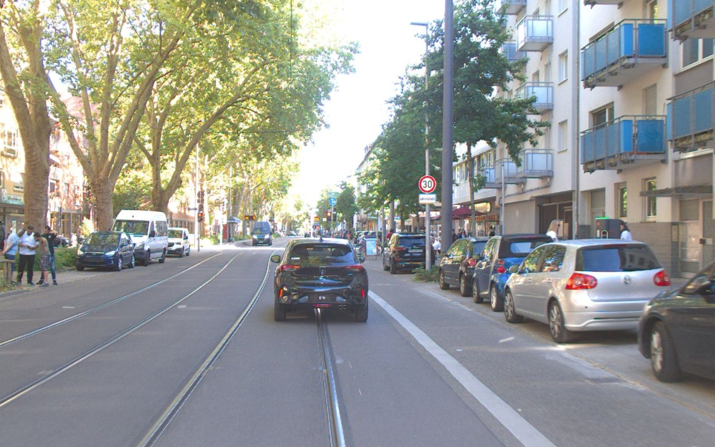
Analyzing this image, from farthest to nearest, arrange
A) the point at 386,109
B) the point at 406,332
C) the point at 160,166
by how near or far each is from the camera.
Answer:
the point at 160,166 > the point at 386,109 > the point at 406,332

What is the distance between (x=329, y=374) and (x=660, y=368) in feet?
12.4

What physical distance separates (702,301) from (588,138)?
1921 cm

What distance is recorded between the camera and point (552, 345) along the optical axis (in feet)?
37.3

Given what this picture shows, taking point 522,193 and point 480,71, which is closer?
point 480,71

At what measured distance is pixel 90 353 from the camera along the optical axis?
32.5 feet

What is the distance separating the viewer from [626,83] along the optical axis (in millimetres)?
26486

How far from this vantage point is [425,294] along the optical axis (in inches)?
796

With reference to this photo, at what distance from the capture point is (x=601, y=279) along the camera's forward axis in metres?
11.1

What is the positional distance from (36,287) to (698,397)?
19.2 meters

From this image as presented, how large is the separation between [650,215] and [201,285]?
570 inches

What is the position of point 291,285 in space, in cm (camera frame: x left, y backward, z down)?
(112, -1278, 100)

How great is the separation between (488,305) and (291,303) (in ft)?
19.0

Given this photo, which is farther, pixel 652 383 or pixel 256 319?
pixel 256 319

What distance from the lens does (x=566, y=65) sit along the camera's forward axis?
3257 cm

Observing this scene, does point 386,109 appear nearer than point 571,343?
No

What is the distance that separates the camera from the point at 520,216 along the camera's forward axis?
39469 millimetres

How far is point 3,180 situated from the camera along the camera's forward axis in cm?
5234

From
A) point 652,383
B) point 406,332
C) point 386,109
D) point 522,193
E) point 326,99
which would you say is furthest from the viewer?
point 326,99

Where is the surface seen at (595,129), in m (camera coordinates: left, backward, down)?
(-9.22, -29.85, -3.47)

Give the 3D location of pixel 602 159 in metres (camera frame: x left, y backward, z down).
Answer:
(-8.21, -25.81, -2.05)

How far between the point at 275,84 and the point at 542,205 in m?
20.5

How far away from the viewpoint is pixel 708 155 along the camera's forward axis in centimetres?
2128
